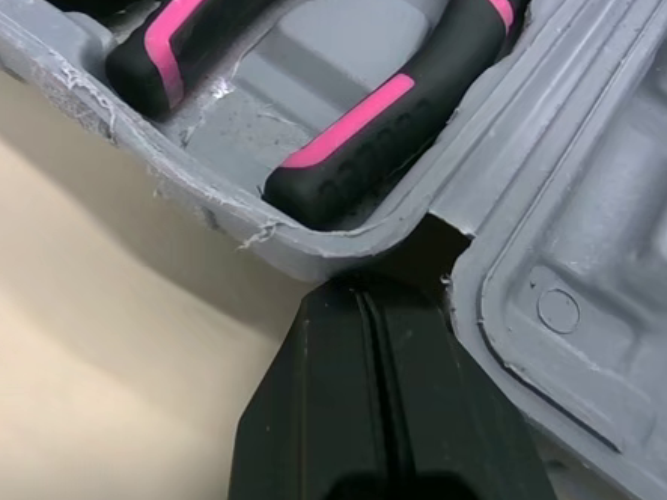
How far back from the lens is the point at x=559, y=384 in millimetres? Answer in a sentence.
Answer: By my estimate, the point at x=559, y=384 is 80 millimetres from the camera.
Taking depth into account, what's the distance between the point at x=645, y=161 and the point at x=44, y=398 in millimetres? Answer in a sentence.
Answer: Measured in 3D, the distance from the point at x=645, y=161 to the point at x=44, y=398 is 112 millimetres.
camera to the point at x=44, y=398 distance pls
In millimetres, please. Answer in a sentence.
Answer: From where the picture was taken, the point at x=44, y=398 is about 92 millimetres away.
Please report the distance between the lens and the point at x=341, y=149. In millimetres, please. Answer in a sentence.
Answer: The camera is separated from the point at x=341, y=149 by 92 millimetres.
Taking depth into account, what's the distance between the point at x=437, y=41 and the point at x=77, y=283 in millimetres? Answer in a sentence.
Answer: The point at x=437, y=41 and the point at x=77, y=283 are 75 millimetres apart.
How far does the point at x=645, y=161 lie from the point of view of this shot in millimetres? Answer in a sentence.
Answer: Seen from the camera, the point at x=645, y=161 lies at a depth of 112 millimetres.
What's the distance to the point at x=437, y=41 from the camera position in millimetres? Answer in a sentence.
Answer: Seen from the camera, the point at x=437, y=41 lies at a depth of 105 millimetres.
